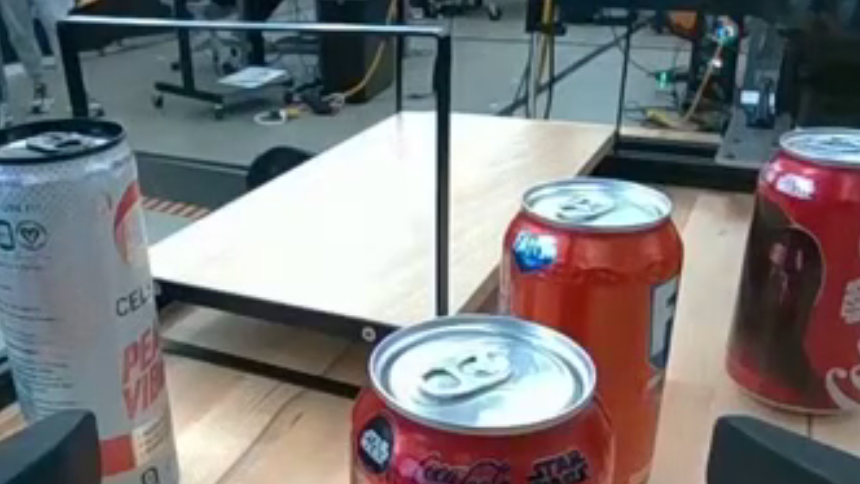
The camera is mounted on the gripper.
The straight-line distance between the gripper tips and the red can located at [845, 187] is 31.2 cm.
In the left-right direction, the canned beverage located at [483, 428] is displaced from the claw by 2.2 cm right.
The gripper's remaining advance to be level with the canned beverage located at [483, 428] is 6.5 cm.
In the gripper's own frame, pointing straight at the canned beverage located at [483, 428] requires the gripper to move down.
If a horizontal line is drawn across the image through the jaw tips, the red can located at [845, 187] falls above it.
